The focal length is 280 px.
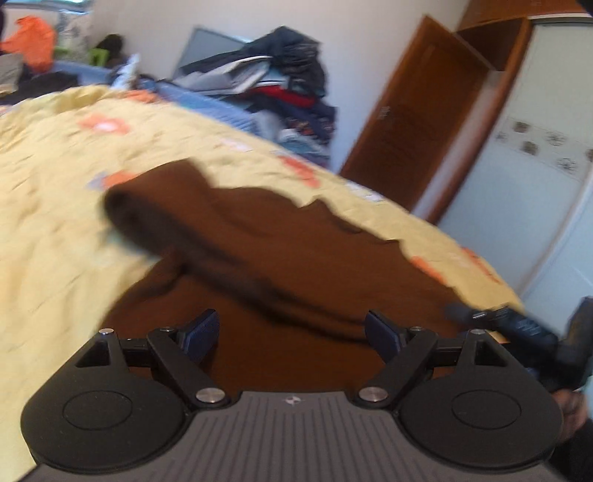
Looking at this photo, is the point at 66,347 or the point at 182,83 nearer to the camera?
the point at 66,347

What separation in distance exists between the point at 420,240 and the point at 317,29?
7.182 ft

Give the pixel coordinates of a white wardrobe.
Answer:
(537,178)

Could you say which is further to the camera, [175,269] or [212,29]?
[212,29]

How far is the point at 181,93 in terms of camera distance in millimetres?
784

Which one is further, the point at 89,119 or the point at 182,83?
the point at 182,83

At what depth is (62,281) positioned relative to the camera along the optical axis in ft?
0.408

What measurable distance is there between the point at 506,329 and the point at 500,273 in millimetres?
1035

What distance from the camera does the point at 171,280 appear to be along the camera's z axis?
0.163m

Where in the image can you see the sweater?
[296, 259]

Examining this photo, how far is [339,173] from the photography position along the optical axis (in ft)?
7.979

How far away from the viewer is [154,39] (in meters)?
1.756

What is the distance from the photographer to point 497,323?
0.174 metres

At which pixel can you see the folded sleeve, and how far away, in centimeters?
[193, 237], 18.4 centimeters

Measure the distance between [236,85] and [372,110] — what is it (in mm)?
1259

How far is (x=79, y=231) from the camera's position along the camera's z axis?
0.524 ft

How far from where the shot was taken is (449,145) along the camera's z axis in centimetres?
225.4

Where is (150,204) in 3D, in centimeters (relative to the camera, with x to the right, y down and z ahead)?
(-10.0, -3.0, 17.6)

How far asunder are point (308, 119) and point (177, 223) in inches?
74.60

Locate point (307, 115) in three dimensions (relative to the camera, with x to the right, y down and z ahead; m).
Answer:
(0.107, -0.947, 1.830)
